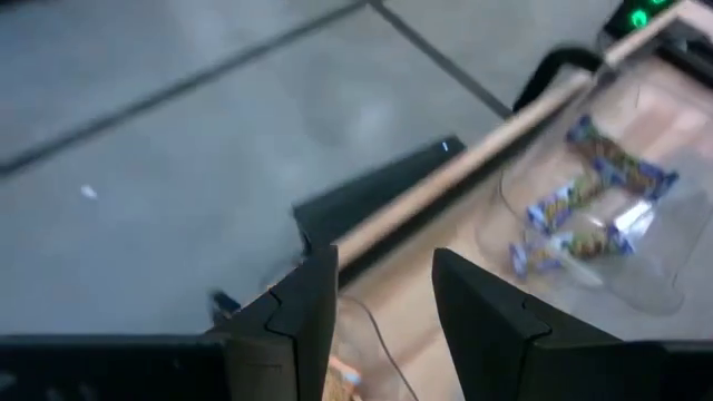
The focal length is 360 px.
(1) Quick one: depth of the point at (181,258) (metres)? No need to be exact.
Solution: The camera is separated from the point at (181,258) by 1.3 meters.
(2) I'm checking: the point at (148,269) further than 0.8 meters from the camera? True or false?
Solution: true
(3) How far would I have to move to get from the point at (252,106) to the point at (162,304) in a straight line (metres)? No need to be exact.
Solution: The point at (162,304) lies at a distance from the point at (252,106) of about 0.9 meters.
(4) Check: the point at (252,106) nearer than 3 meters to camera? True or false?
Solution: true
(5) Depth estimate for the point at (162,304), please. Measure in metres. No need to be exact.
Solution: Relative to the camera, the point at (162,304) sits at a depth of 1.2 meters.
